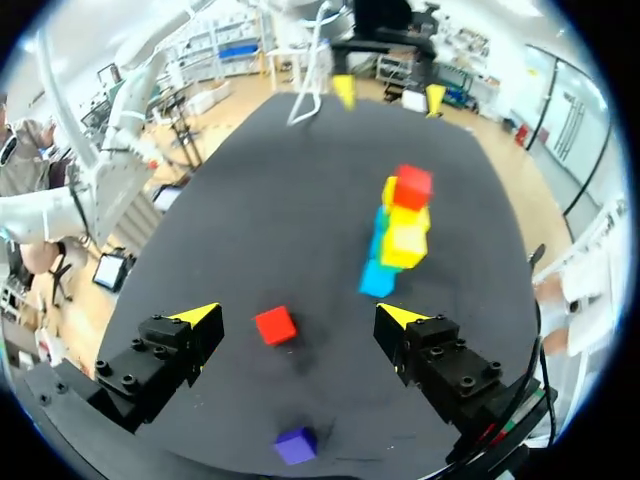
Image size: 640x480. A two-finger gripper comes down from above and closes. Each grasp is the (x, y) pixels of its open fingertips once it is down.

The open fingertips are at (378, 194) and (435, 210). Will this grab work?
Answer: Yes

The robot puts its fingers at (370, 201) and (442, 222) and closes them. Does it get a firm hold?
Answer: Yes

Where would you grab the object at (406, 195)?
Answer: [[377, 204], [437, 222]]

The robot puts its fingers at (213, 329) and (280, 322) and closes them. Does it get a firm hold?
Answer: No

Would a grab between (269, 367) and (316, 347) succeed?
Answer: No

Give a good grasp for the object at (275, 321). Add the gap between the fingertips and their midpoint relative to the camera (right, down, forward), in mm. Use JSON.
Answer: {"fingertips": [[256, 338], [301, 318]], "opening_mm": 53, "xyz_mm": [-28, 101, 204]}

